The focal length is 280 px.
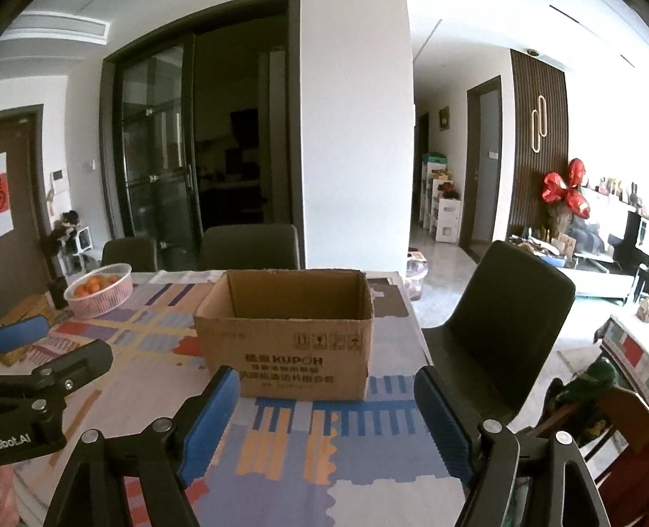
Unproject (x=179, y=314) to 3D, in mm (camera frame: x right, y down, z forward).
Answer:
(-359, 118, 612)

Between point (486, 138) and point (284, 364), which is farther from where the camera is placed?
point (486, 138)

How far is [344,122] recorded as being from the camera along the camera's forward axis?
1.34m

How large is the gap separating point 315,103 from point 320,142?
0.751 feet

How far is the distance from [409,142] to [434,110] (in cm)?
356.6

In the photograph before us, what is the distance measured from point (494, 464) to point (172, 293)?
82.3 cm

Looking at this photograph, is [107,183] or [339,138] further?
[107,183]

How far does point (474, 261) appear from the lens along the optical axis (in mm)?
2930

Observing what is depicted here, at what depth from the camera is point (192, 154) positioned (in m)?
1.57

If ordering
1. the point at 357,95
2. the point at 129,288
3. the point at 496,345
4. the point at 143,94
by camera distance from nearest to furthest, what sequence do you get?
the point at 496,345 → the point at 129,288 → the point at 357,95 → the point at 143,94

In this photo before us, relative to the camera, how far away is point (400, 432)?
1.030 ft

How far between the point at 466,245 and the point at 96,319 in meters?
3.83

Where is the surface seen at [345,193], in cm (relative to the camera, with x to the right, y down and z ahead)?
(11.4, -38.6, 148.2)

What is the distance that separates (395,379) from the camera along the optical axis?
1.355 feet

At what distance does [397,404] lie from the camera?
36.3 cm

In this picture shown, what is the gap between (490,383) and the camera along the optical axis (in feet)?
2.10

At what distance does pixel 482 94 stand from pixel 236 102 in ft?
9.17

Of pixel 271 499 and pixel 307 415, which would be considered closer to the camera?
pixel 271 499

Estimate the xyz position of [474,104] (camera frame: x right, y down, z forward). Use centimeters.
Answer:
(185.6, -205.6, 270.6)

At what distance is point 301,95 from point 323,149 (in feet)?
1.11

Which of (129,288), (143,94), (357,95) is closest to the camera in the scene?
(129,288)

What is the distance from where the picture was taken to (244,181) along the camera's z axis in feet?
5.82

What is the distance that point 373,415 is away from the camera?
0.35 m
